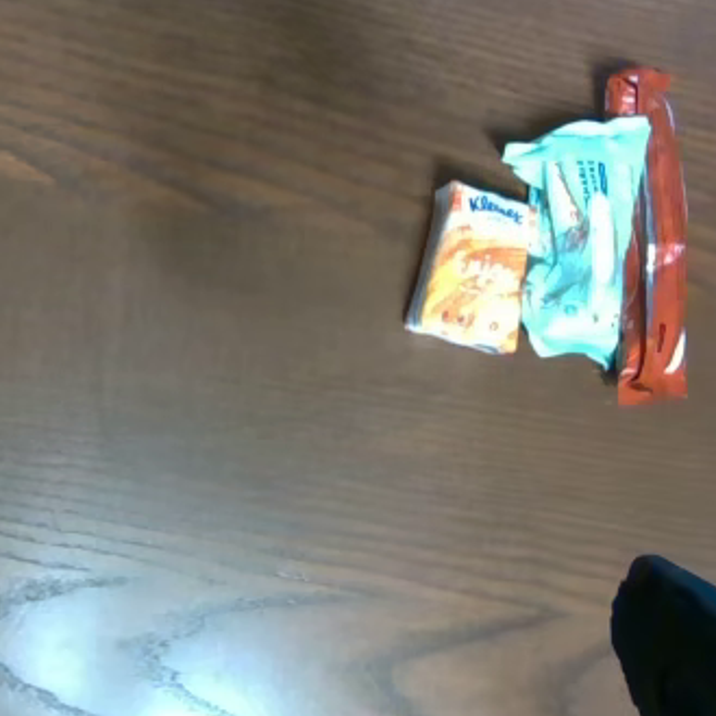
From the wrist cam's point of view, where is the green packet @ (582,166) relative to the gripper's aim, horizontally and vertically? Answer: right 5.8 inches, up 0.0 inches
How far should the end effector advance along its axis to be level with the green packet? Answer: 10.6 inches
